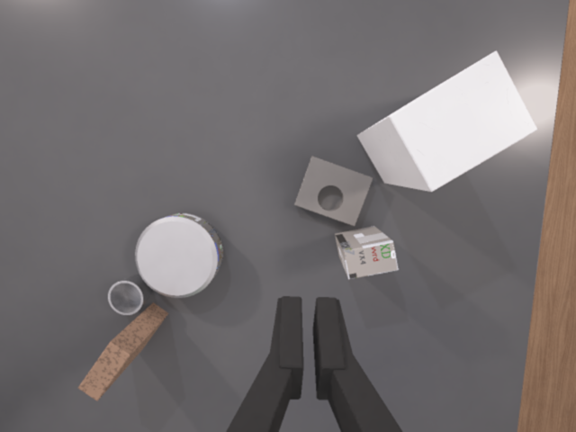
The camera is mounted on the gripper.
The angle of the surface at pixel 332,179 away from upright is 90 degrees.
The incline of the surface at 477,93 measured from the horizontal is 0 degrees.
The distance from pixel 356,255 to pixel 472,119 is 5 inches.
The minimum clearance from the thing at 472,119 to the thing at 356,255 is 2 inches.
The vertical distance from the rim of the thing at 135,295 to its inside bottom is 1 inch.
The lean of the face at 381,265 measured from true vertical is 90 degrees.
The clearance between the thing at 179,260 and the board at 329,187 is 3 inches.
